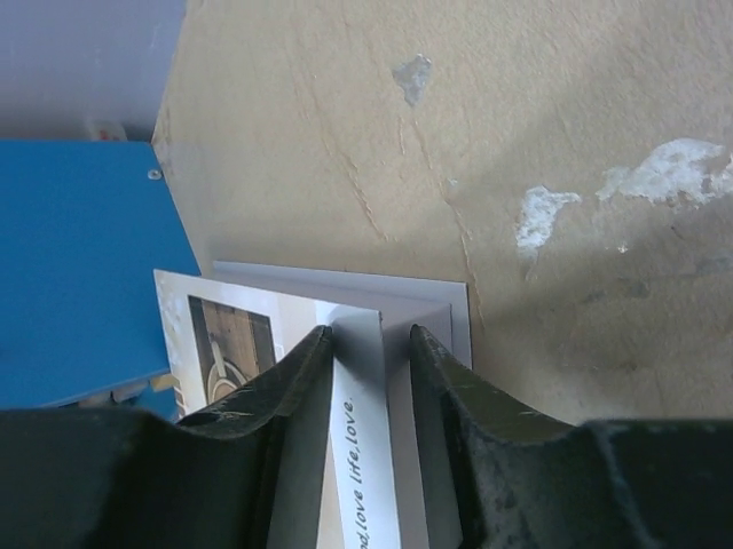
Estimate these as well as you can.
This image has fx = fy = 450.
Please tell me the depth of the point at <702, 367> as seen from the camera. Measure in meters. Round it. Along the camera's viewing axis, the point at <702, 367> is 0.11 meters out.
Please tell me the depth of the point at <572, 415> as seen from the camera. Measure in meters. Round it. Along the camera's viewing axis, the point at <572, 415> is 0.14 meters out.
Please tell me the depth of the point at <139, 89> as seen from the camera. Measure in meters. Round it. Along the camera's viewing axis, the point at <139, 89> is 0.36 meters out.
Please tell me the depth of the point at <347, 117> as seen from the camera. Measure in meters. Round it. Along the camera's viewing axis, the point at <347, 117> is 0.19 meters out.
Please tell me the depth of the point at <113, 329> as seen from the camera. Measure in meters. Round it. Along the camera's viewing axis, the point at <113, 329> is 0.30 meters out.
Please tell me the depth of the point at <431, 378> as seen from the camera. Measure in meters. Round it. Along the camera's viewing axis, the point at <431, 378> is 0.10 meters out.
